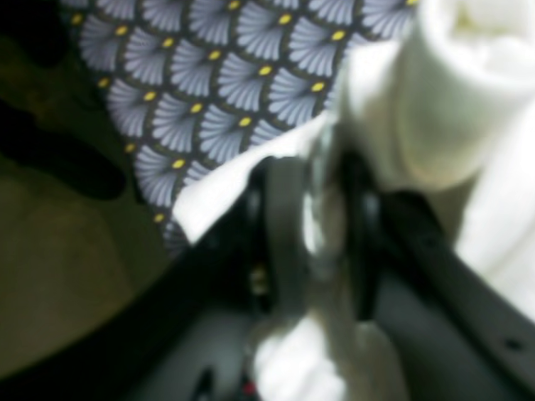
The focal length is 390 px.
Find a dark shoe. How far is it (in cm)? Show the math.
Pixel: (57, 155)
Opposite edges: (57, 178), (76, 139)
Size in the image = √((76 - 57)² + (178 - 139)²) = 43 px
True size ≈ 10.8 cm
Depth = focal length · true size / size in the image = 390 · 10.8 / 43 = 98.0 cm
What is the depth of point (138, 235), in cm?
100.3
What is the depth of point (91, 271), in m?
1.008
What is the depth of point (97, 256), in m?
1.009
